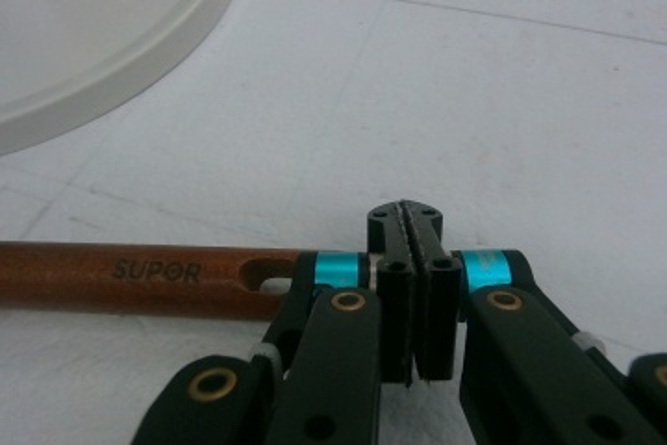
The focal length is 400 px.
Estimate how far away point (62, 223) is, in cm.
12.5
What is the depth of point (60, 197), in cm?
13.0
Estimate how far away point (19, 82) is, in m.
0.14
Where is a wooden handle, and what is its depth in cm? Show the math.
Location: (156, 280)
Edges: (131, 312), (133, 246)
Span in pixels = √((133 − 131)² + (312 − 246)²) = 66 px
Actual span ≈ 1.7 cm
Depth = focal length × actual span / span in pixels = 400 × 1.7 / 66 = 10.3 cm
